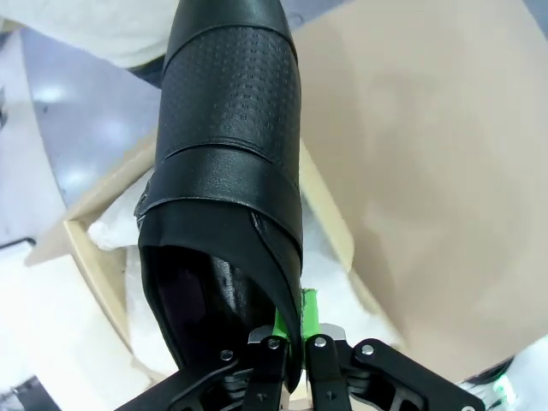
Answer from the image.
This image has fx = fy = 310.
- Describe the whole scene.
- A black gripper with bright green fingertips holds a black, boot-like item by the edge of its opening. Below it is an open tan box with white, paper-like material inside. Pale surfaces and a shiny grey area surround the box.
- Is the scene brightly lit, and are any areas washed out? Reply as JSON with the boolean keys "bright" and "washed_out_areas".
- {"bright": true, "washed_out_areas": true}
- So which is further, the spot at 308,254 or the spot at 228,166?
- the spot at 308,254
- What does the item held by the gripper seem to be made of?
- It seems to be made of leather or a leather-like material.
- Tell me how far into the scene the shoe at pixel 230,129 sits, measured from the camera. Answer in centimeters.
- 11.3 centimeters
